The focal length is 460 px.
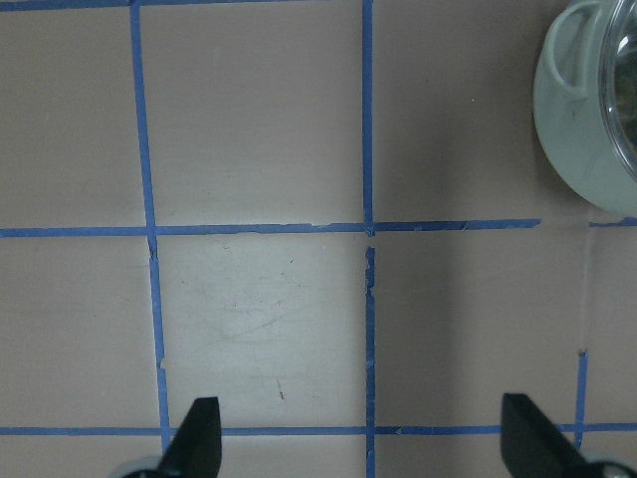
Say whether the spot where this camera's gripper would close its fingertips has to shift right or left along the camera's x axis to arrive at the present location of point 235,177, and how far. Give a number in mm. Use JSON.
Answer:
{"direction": "left", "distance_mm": 104}

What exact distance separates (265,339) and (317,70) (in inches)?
11.66

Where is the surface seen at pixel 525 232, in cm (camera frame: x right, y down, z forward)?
(22.0, -0.9, 49.8)

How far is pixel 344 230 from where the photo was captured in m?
0.501

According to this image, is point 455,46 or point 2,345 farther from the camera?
point 2,345

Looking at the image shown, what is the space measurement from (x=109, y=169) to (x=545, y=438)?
49.0cm

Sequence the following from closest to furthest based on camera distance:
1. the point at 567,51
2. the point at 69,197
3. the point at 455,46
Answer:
1. the point at 567,51
2. the point at 455,46
3. the point at 69,197

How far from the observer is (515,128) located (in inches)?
18.97

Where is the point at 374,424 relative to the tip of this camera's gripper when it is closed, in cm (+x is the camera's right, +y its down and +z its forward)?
(5.0, 15.5, 37.4)

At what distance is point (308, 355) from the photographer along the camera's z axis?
0.523 meters

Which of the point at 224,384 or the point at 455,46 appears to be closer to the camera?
the point at 455,46

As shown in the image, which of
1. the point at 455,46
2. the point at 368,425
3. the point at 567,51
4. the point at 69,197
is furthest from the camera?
the point at 368,425

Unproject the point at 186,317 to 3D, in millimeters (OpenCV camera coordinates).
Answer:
(-151, 86, 518)

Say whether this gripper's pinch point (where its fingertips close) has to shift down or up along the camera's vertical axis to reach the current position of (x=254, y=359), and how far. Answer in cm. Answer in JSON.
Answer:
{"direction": "down", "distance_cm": 7.8}

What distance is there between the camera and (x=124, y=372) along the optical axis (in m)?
0.530

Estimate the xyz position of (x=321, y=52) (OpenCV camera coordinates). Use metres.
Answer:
(0.001, -0.194, 0.474)

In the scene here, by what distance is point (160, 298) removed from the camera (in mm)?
516

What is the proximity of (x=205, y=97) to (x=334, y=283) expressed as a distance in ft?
0.791

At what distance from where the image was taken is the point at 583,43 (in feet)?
1.185

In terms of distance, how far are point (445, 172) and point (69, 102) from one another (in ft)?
1.326

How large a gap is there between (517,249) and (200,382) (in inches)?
15.12

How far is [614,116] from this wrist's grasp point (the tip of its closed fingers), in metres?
0.321

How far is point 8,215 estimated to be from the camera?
1.657 feet

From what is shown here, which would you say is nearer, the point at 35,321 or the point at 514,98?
the point at 514,98

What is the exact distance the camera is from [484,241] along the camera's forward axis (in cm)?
50.0

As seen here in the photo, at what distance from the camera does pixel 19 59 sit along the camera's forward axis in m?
0.479

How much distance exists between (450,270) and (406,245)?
0.183ft
